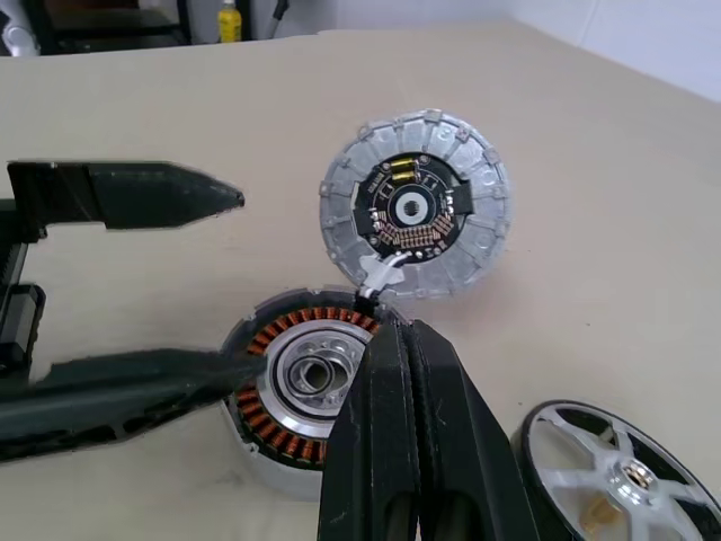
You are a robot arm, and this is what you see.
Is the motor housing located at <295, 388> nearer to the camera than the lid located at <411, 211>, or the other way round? motor housing
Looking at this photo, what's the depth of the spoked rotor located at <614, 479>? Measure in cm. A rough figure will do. 15
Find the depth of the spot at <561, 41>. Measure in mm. 682
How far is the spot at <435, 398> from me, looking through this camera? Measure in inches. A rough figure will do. 3
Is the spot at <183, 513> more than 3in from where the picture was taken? yep
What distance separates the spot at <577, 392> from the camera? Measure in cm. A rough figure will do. 21
